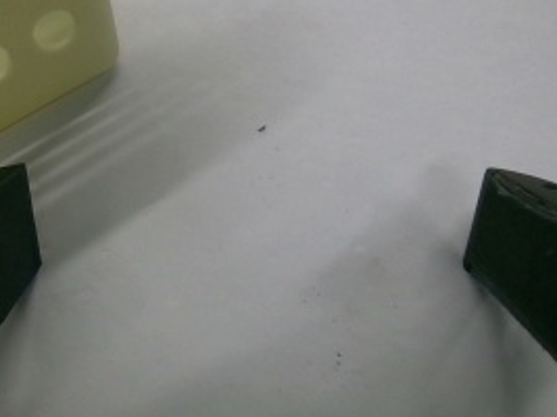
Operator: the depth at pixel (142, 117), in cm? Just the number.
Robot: 10.8
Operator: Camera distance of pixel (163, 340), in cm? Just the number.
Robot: 8.9
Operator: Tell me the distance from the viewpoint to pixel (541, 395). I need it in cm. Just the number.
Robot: 9.5
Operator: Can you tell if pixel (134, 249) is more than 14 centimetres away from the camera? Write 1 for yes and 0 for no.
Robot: 0
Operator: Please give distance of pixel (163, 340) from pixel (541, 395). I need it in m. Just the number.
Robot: 0.074
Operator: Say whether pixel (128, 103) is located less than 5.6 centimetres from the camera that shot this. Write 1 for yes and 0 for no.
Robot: 0
